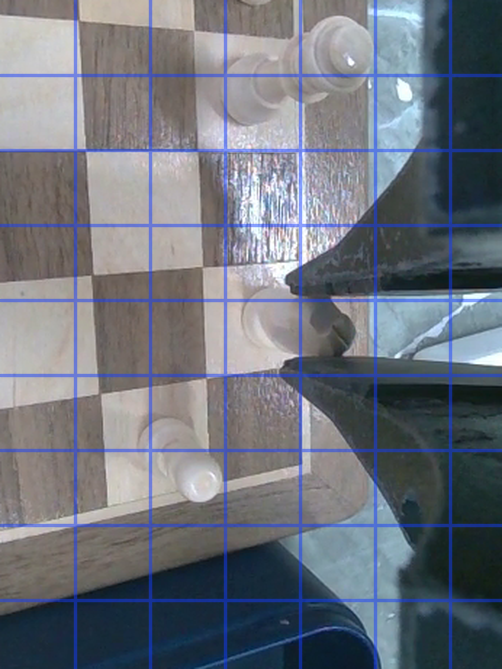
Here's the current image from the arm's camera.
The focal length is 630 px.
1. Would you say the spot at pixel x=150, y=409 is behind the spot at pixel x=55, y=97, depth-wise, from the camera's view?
yes
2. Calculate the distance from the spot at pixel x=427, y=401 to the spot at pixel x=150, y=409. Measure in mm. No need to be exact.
The spot at pixel x=427, y=401 and the spot at pixel x=150, y=409 are 105mm apart.
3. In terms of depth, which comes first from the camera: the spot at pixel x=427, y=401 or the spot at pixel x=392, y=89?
In the depth comparison of the spot at pixel x=427, y=401 and the spot at pixel x=392, y=89, the closer one is the spot at pixel x=427, y=401.
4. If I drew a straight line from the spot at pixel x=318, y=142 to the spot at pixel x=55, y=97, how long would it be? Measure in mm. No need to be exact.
The distance of the spot at pixel x=318, y=142 from the spot at pixel x=55, y=97 is about 74mm.
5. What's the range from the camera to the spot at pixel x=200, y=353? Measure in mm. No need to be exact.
The camera is separated from the spot at pixel x=200, y=353 by 172mm.
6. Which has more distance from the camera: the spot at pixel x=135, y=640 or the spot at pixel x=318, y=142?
When the spot at pixel x=318, y=142 and the spot at pixel x=135, y=640 are compared by camera distance, the farther is the spot at pixel x=318, y=142.
